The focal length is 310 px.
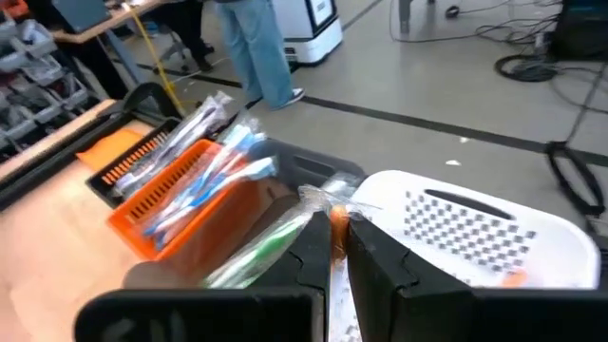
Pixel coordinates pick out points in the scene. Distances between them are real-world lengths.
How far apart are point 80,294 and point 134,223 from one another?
10.2 centimetres

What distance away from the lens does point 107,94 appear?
2181 millimetres

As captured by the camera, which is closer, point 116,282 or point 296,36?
point 116,282

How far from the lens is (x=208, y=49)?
304.1 cm

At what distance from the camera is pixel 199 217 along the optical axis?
12.19 inches

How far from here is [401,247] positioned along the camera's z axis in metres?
0.08

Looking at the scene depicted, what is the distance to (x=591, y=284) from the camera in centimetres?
16.7

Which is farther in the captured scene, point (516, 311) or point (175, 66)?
point (175, 66)

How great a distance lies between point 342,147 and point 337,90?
602 mm

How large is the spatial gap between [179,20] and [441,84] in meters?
2.20

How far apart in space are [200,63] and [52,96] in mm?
1373

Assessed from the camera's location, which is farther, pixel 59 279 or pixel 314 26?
pixel 314 26

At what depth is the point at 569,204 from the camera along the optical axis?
114.0 centimetres

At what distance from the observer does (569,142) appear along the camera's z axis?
4.393ft

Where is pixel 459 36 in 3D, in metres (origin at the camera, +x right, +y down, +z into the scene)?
(1.121, -0.984, 2.213)

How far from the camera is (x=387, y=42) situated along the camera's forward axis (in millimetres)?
2434

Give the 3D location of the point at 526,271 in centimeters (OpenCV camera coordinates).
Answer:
(16.1, 7.2, 22.1)

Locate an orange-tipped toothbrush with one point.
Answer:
[338,218]
